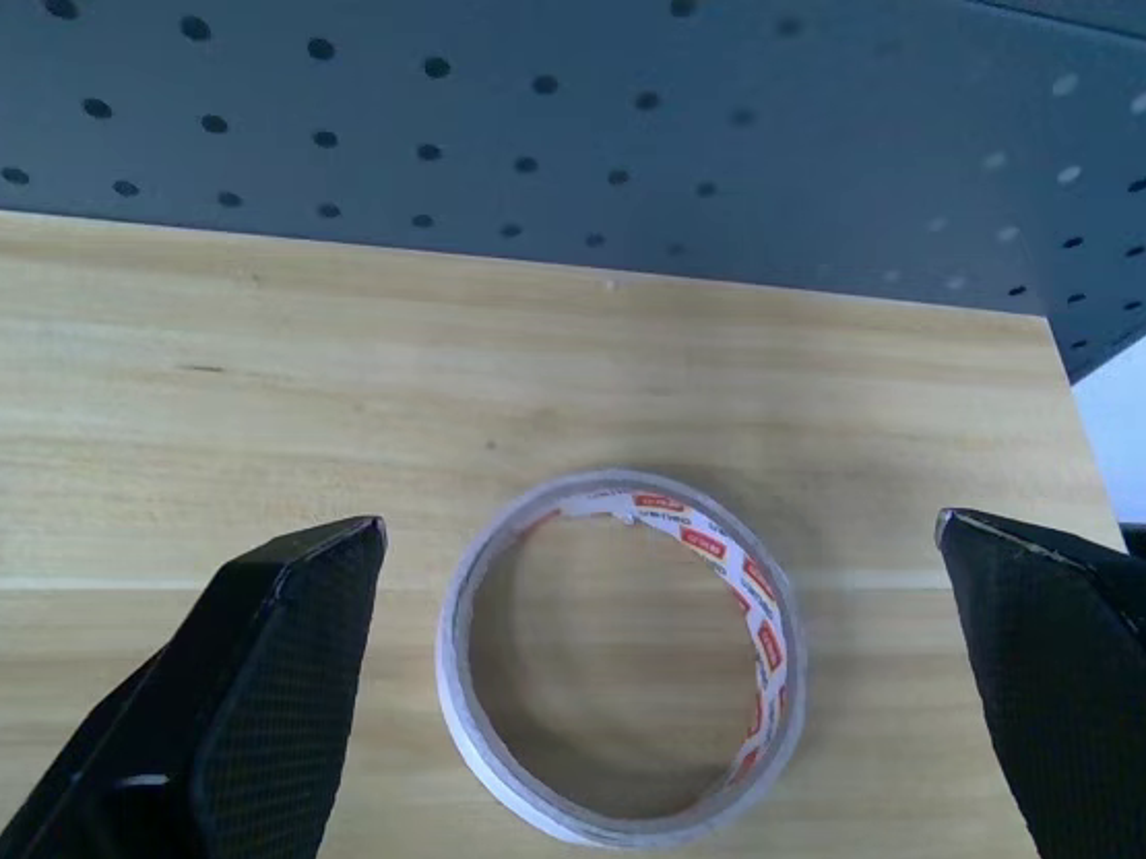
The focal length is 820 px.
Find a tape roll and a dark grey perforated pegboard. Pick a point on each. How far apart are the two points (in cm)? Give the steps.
Tape roll: pixel (670, 506), depth ≈ 22.0 cm
Dark grey perforated pegboard: pixel (959, 153), depth ≈ 23.1 cm
Gap across the image ≈ 13.1 cm
Depth gap = 23.1 − 22.0 = 1.1 cm
Total distance = √(gap across the image² + depth gap²) = √(13.1² + 1.1²) = 13.1 cm
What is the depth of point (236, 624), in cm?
6.9
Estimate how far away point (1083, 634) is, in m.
0.07
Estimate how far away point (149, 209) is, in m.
0.23
